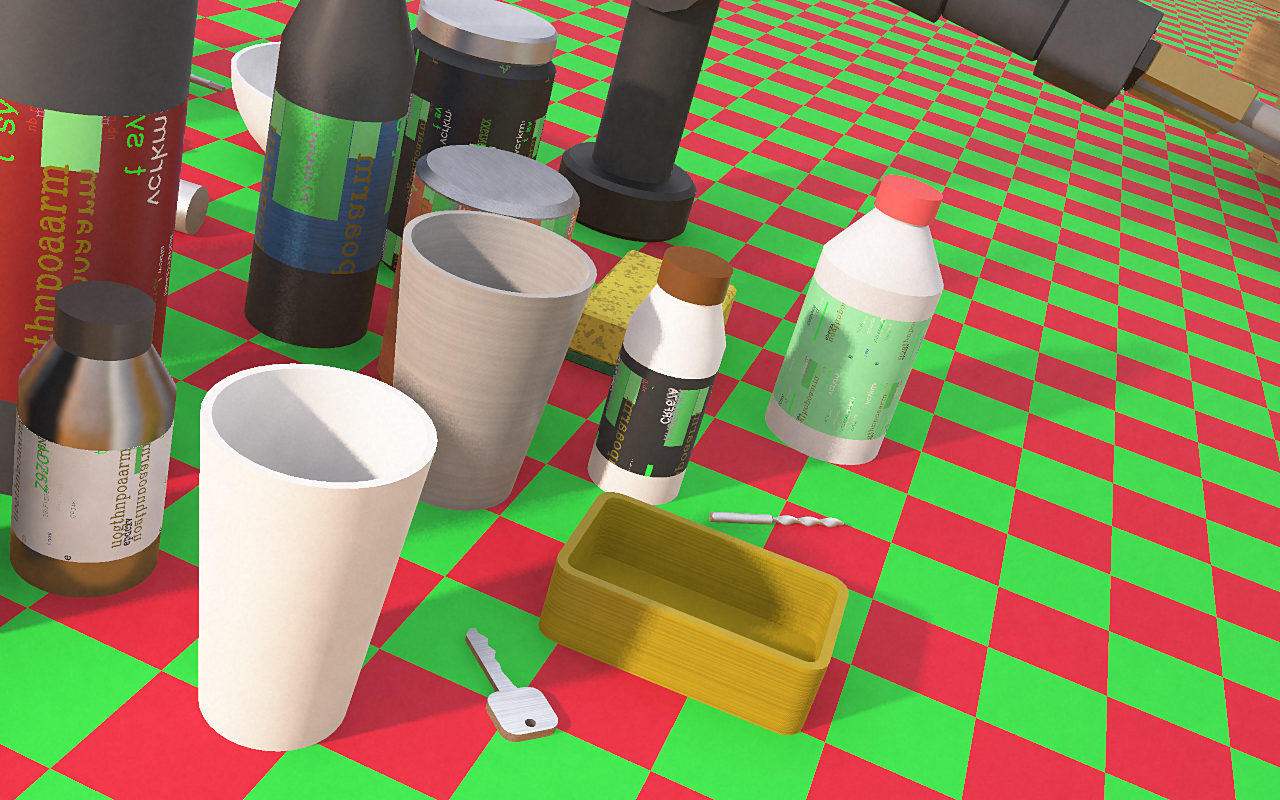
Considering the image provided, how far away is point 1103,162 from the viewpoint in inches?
55.81

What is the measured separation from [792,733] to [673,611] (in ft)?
0.207

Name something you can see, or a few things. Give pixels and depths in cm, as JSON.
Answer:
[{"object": "key", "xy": [511, 701], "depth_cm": 46.5}]

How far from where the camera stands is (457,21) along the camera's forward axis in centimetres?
67.6

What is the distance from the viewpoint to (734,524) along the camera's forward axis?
0.608 m

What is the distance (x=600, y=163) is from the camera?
878 mm

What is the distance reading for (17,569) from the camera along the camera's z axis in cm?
46.1

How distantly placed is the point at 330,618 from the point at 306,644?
1.1 centimetres

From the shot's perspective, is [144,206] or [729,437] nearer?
[144,206]

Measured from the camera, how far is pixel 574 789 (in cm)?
44.1

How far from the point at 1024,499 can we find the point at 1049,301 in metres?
0.324

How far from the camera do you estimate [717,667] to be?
48.8cm

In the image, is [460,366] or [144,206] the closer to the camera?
[144,206]

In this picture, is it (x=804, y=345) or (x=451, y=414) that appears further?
(x=804, y=345)

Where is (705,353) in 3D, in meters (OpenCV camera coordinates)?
(0.028, -0.020, 0.571)

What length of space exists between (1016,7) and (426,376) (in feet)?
1.336

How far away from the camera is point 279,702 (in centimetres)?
41.0

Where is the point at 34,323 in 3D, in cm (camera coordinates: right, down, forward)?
(-20.7, -2.6, 46.4)
